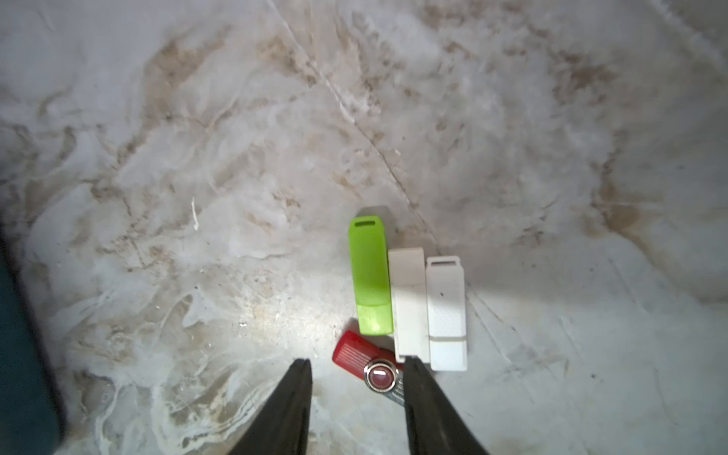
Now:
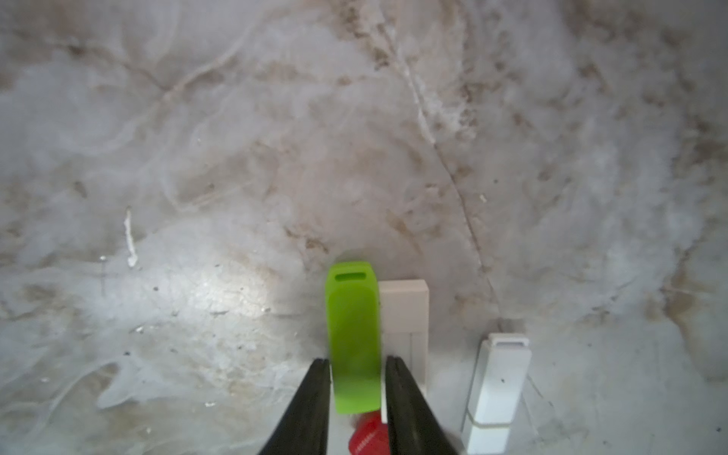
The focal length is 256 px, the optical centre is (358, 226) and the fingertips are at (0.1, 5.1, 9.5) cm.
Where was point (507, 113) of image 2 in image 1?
[399, 91]
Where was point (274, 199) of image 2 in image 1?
[264, 177]
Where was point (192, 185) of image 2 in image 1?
[222, 176]
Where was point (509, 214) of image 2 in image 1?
[421, 160]
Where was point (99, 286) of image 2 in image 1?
[181, 244]
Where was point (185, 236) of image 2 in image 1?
[221, 207]
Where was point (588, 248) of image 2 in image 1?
[500, 177]
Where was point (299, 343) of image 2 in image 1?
[291, 275]
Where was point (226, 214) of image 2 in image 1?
[240, 190]
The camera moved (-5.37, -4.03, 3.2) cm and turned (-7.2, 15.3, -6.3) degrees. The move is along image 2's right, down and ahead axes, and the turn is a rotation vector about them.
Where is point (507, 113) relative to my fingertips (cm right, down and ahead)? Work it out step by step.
Match in image 1: (399, 91)
Lens distortion: small
Without the rotation = (399, 91) rotated by (7.2, -15.3, 6.3) degrees = (348, 51)
Parallax in x = 348 - 507 = -159 px
Pixels from centre = 348 - 358 = -10 px
Depth = (focal length * move right - pixels from centre * move ahead) / parallax = (256 * (-5.37) - (-10) * 3.2) / (-159) = (-1374.72 - (-32)) / (-159) = -1342.72 / (-159) = 8.4 cm
Right of the camera ≈ 4.9 cm
Down from the camera ≈ -3.5 cm
Offset = (right, down, depth) - fingertips = (4.9, -3.5, 8.4) - (0.1, 5.1, 9.5) = (4.8, -8.6, -1.1) cm
Would closing now pinch that exact spot? no
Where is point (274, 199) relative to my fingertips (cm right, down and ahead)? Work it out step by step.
Match in image 1: (264, 177)
Lens distortion: small
Without the rotation = (264, 177) rotated by (7.2, -15.3, 6.3) degrees = (179, 116)
Parallax in x = 179 - 274 = -95 px
Pixels from centre = 179 - 358 = -179 px
Depth = (focal length * move right - pixels from centre * move ahead) / parallax = (256 * (-5.37) - (-179) * 3.2) / (-95) = (-1374.72 - (-572.8)) / (-95) = -801.92 / (-95) = 8.4 cm
Right of the camera = (x - centre x) * depth / focal length = (274 - 358) * 8.4 / 256 = -2.8 cm
Down from the camera = (y - centre y) * depth / focal length = (199 - 226) * 8.4 / 256 = -0.9 cm
Offset = (right, down, depth) - fingertips = (-2.8, -0.9, 8.4) - (0.1, 5.1, 9.5) = (-2.9, -6.0, -1.1) cm
Would closing now pinch that exact spot? no
